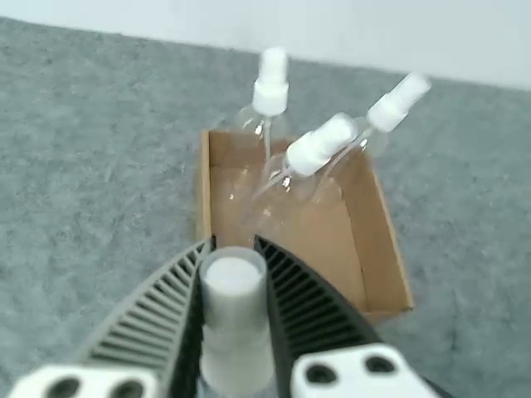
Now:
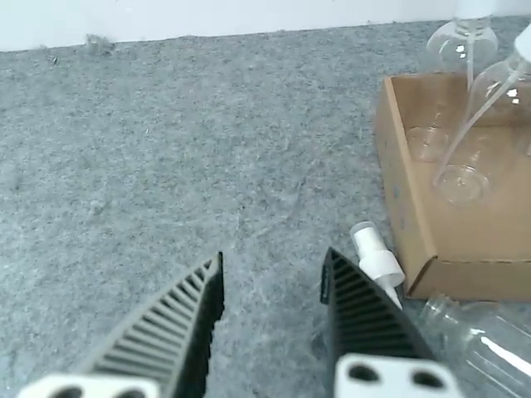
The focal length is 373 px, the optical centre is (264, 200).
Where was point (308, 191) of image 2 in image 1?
[125, 228]
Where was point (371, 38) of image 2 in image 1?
[206, 62]
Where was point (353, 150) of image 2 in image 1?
[174, 186]
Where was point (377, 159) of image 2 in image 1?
[194, 198]
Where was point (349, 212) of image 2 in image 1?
[162, 250]
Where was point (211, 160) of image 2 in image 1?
[21, 186]
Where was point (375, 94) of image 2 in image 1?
[202, 127]
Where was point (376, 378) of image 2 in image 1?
on the gripper
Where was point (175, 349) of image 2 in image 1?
on the gripper
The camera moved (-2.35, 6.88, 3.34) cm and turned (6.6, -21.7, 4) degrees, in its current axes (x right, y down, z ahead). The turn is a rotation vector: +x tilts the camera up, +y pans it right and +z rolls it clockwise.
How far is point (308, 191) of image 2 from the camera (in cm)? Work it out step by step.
Same point in image 1: (125, 228)
Lens distortion: small
With the camera's turn undone = (125, 228) rotated by (-6.6, 21.7, -4) degrees = (275, 274)
Disparity in y = 274 - 191 = 83 px
Pixels from centre = 274 - 200 = 74 px
Depth = (focal length * move down - pixels from centre * move ahead) / disparity = (373 * 6.88 - 74 * 3.34) / 83 = (2566.24 - 247.16) / 83 = 2319.08 / 83 = 27.9 cm
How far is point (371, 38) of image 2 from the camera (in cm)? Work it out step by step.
Same point in image 1: (206, 62)
Lens distortion: small
With the camera's turn undone = (206, 62) rotated by (-6.6, 21.7, -4) degrees = (341, 108)
Disparity in y = 108 - 38 = 70 px
Pixels from centre = 108 - 200 = -92 px
Depth = (focal length * move down - pixels from centre * move ahead) / disparity = (373 * 6.88 - (-92) * 3.34) / 70 = (2566.24 - (-307.28)) / 70 = 2873.52 / 70 = 41.1 cm
